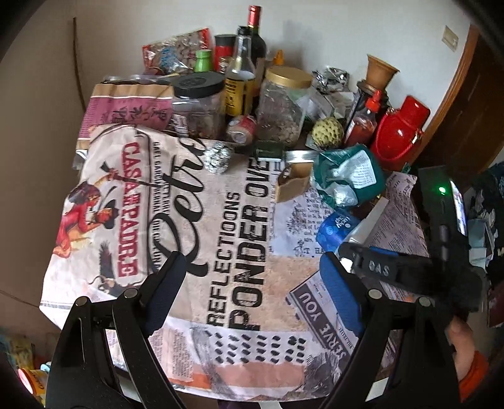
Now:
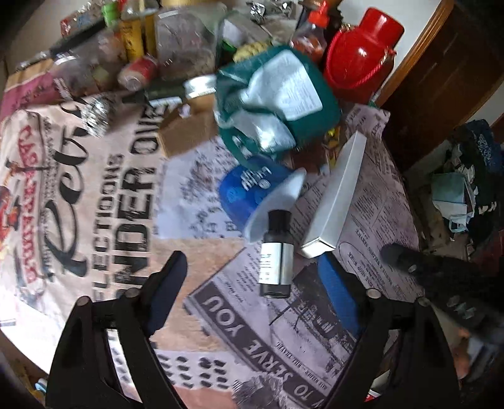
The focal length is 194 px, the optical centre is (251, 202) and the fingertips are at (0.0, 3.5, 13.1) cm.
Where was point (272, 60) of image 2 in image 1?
[354, 155]
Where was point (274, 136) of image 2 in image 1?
[345, 197]
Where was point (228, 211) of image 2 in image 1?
[323, 241]
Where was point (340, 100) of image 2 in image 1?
[384, 170]
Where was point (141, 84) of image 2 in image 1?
[246, 139]
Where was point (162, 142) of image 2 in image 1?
[276, 192]
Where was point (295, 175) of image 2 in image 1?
[361, 222]
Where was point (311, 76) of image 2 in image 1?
[372, 164]
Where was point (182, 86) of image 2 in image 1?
[284, 152]
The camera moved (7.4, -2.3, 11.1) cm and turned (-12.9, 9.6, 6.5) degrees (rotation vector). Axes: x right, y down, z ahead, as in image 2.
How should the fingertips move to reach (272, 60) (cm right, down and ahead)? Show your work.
Same point in image 1: (354, 155)
Lens distortion: too large to triangulate
Estimated depth ≈ 11.7 cm
Right of the camera ≈ 1.5 cm
Down from the camera ≈ -10.8 cm
Offset = (right, down, depth) - fingertips = (1.5, -10.8, 11.7) - (0.0, 3.5, 13.1) = (1.5, -14.3, -1.4) cm
Would closing now pinch that exact spot? no
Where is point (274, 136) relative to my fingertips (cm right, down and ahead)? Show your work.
Same point in image 1: (345, 197)
Lens distortion: too large to triangulate
Estimated depth ≈ 17.6 cm
Right of the camera ≈ 2.2 cm
Down from the camera ≈ -6.3 cm
Offset = (right, down, depth) - fingertips = (2.2, -6.3, 17.6) - (0.0, 3.5, 13.1) = (2.2, -9.8, 4.5) cm
Would closing now pinch that exact spot? no
